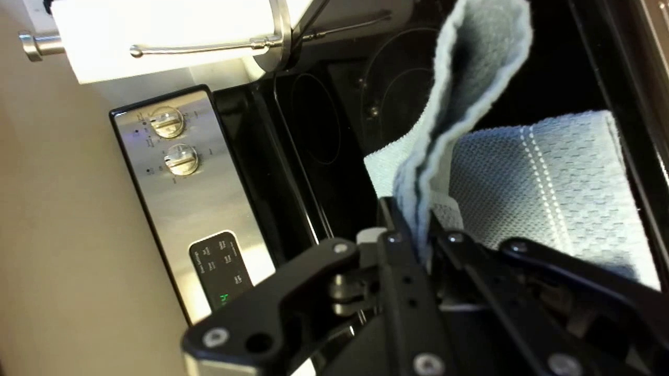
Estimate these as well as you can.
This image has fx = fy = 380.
Question: From the camera, how far is point (x=88, y=283) (mm)?
Answer: It's roughly 604 millimetres from the lens.

Question: How distant is point (x=41, y=225) from the paper towel roll at (x=167, y=36) (mm)?
Answer: Around 359 millimetres.

Question: how far away is the paper towel roll at (x=167, y=36) from the camera in this shot
Use mm.
Answer: Estimated at 525 millimetres.

